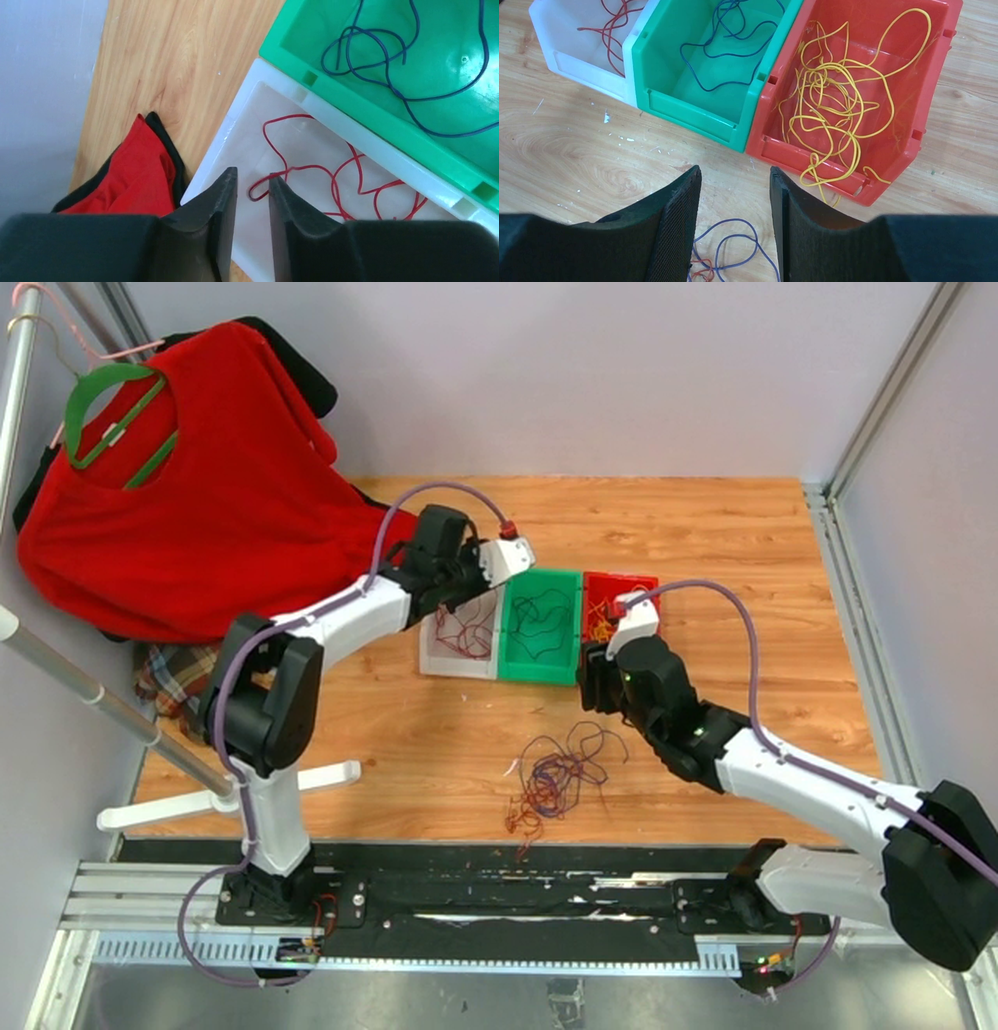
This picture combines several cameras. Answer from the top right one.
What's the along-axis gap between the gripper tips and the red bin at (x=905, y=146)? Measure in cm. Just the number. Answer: 3.1
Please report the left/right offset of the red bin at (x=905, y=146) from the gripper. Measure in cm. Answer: 12.0 right
